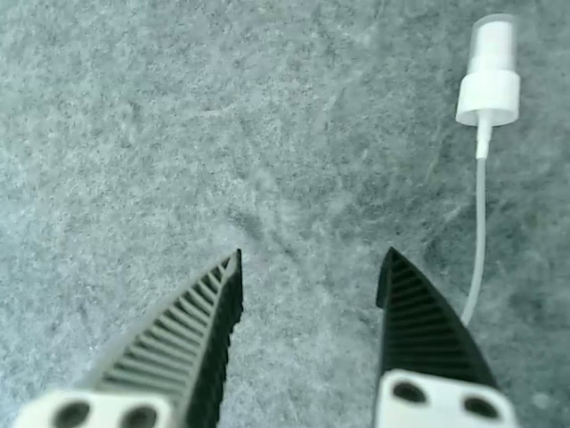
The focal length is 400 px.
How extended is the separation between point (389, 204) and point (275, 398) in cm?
10.0

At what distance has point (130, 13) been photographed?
7.82 inches

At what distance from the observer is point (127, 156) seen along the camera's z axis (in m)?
0.196

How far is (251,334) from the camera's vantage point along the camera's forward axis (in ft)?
0.602

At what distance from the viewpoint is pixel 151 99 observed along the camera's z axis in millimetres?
195

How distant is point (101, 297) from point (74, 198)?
51 millimetres

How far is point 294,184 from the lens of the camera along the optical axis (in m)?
0.180

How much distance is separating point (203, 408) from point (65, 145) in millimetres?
169

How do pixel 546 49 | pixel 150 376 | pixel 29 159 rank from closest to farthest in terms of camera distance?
pixel 150 376 < pixel 546 49 < pixel 29 159

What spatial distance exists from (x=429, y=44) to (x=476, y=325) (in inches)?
4.71

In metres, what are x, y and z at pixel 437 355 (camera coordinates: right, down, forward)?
(0.033, 0.029, 0.087)

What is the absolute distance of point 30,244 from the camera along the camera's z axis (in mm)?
206

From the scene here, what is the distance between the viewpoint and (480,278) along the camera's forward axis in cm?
16.4

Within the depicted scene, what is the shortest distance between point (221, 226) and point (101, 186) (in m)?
0.065

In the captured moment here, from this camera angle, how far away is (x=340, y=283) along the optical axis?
0.176 metres

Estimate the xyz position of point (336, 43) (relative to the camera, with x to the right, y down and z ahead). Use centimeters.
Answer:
(2.3, -7.8, 17.9)

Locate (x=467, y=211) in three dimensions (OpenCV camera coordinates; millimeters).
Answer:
(76, -3, 167)

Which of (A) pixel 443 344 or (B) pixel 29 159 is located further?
(B) pixel 29 159

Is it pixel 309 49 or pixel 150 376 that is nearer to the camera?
pixel 150 376

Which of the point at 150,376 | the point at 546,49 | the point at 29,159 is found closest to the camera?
the point at 150,376

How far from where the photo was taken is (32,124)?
0.680ft

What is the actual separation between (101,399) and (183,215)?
0.123m

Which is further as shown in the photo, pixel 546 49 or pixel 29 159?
pixel 29 159
